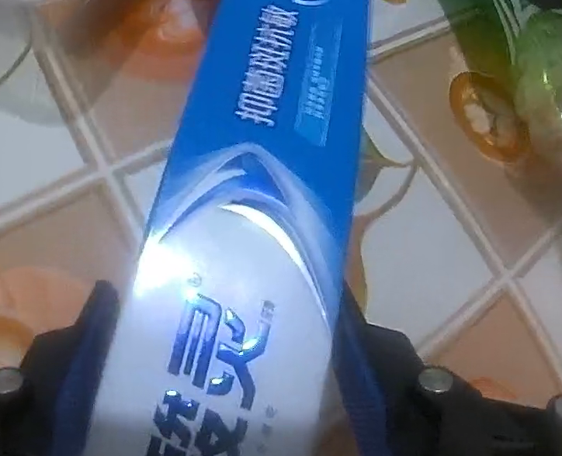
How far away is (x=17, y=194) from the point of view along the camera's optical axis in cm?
13.0

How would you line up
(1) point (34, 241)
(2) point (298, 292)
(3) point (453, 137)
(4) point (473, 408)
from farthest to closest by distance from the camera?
(3) point (453, 137)
(1) point (34, 241)
(2) point (298, 292)
(4) point (473, 408)

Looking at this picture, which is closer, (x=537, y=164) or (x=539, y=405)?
(x=539, y=405)

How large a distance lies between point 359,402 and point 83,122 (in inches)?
4.63

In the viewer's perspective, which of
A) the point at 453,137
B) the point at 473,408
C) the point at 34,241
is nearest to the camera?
the point at 473,408

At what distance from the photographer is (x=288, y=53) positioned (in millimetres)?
122

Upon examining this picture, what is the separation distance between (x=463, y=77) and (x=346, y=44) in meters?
0.084

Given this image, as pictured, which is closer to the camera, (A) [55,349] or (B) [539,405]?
(A) [55,349]

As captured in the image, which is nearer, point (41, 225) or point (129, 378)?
point (129, 378)

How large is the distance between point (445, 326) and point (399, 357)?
2.42 inches

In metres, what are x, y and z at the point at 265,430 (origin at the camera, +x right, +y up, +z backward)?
(-0.002, -0.041, -0.091)

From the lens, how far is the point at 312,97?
0.389ft

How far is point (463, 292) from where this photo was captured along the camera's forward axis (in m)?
0.153

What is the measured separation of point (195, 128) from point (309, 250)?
39 millimetres

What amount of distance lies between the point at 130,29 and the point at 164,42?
0.56 inches

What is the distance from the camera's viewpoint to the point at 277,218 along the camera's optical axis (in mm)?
106

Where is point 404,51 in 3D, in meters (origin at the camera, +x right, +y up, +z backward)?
(0.053, 0.071, -0.184)

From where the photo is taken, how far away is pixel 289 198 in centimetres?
10.8

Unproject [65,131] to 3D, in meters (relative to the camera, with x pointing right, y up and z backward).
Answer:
(-0.069, 0.030, -0.141)

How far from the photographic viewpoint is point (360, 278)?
14.6cm

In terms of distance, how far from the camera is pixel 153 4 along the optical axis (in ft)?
0.543

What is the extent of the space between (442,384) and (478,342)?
0.074 meters

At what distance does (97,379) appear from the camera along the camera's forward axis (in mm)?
90
